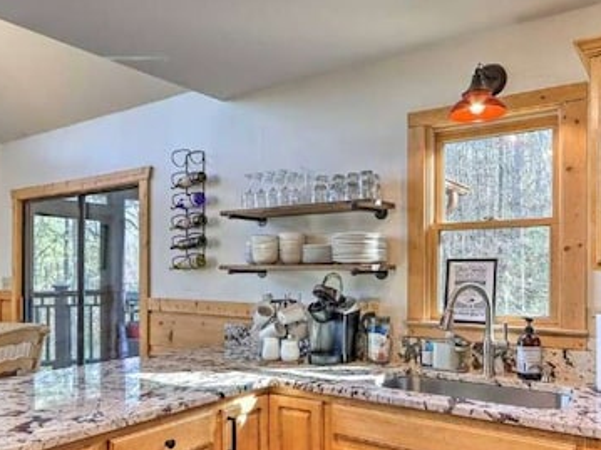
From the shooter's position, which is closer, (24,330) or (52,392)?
(52,392)

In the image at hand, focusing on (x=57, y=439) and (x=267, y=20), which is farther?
(x=267, y=20)

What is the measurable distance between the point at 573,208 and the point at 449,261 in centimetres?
61

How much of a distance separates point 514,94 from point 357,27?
72 cm

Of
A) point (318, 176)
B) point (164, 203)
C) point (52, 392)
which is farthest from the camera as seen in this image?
point (164, 203)

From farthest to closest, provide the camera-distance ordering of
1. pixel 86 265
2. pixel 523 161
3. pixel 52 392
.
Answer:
pixel 86 265 → pixel 523 161 → pixel 52 392

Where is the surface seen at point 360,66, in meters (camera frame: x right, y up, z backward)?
(0.31, 0.78, -2.94)

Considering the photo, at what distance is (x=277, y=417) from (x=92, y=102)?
2917 millimetres

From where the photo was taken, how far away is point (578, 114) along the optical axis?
224cm

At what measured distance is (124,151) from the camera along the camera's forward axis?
4198 millimetres

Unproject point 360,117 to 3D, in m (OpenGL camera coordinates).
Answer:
(0.31, 0.53, -2.93)

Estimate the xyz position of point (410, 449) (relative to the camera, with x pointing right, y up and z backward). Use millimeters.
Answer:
(378, -768, -1908)

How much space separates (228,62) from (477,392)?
1.95 m

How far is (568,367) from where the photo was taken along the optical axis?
217 centimetres

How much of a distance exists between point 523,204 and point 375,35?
98cm

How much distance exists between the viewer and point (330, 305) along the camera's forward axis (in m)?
2.68

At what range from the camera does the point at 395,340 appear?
2679 millimetres

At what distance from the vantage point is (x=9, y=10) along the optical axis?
7.98ft

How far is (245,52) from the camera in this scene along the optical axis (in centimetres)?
284

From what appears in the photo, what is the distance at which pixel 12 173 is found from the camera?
210 inches

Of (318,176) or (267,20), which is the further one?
(318,176)

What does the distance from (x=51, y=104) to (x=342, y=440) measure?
11.7 feet

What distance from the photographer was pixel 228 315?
3.42m
